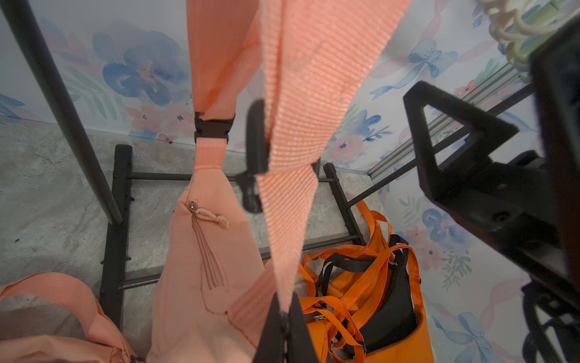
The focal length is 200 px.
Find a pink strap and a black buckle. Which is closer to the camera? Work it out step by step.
Pink strap: at (61, 289), depth ≈ 26.9 cm
Black buckle: at (214, 129), depth ≈ 21.9 cm
Depths: 21.9 < 26.9
Closer to the camera: black buckle
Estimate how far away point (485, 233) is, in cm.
11.5
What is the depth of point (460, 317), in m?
0.615
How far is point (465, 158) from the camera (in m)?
0.143
